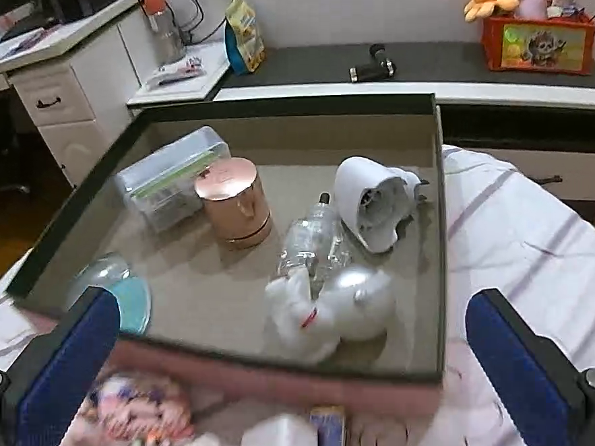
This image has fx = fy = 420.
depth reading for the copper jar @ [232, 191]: 28 cm
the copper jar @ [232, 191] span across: 4 cm
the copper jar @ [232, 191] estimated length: 7 cm
